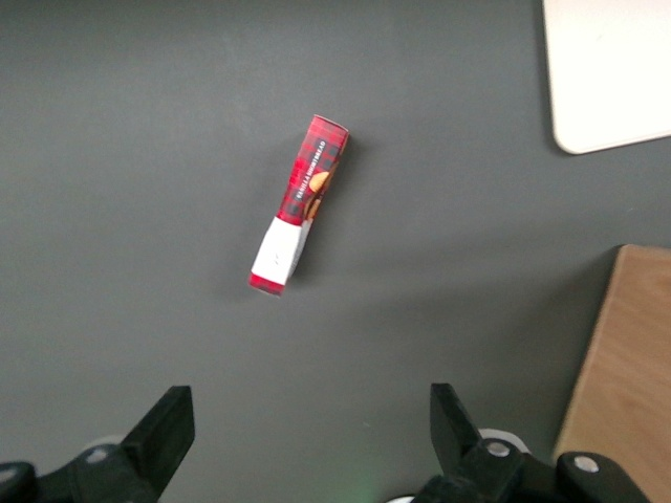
### Give me the depth of pixel [71, 101]. Reply in plain English.
Roughly 52.5cm.

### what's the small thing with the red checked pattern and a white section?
it looks like a small packet of cookies or a similar snack.

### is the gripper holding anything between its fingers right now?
no, it's empty

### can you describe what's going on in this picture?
a gripper's two dark fingers reach in from the bottom edge over a plain grey surface. a small patterned packet lies on its own near the upper middle. on the right there's a pale panel with a rounded corner at the top and a wood-grain board or box lower down.

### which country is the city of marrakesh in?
morocco

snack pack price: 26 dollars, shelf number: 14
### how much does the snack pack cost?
26 dollars

